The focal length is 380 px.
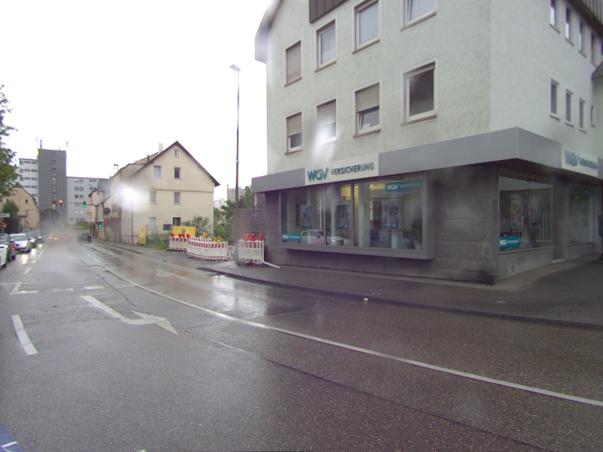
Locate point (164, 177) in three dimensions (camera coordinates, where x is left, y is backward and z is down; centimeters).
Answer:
(1586, -4237, -549)

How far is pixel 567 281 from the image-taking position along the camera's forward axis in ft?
30.7

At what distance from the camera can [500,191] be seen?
970 cm

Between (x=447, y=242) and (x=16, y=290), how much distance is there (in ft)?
38.6

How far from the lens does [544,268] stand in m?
11.2

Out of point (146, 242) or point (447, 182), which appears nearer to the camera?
point (447, 182)

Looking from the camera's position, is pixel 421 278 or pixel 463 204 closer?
pixel 463 204

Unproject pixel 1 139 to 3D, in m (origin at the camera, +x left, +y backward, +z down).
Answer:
(21.77, -25.89, -6.10)

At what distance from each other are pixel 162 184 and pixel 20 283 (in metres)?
32.1

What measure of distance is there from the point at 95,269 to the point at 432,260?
47.0 ft

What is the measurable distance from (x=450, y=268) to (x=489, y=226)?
1489mm

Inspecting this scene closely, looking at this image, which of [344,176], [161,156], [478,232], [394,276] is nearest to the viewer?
[478,232]

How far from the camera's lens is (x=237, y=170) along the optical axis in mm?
19753

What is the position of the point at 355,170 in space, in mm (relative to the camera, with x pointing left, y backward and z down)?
(-1669, -11902, -1701)

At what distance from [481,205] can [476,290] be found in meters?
2.06

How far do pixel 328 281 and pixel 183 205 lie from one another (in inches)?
1413

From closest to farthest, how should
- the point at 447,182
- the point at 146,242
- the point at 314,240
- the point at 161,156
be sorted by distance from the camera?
the point at 447,182 → the point at 314,240 → the point at 146,242 → the point at 161,156

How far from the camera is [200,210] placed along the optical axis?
44889 mm

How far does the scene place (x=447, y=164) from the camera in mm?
9720

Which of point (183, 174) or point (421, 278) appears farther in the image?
point (183, 174)

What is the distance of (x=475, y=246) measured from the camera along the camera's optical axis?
9822 millimetres

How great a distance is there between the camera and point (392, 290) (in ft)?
37.9

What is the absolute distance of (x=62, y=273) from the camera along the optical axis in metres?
14.5
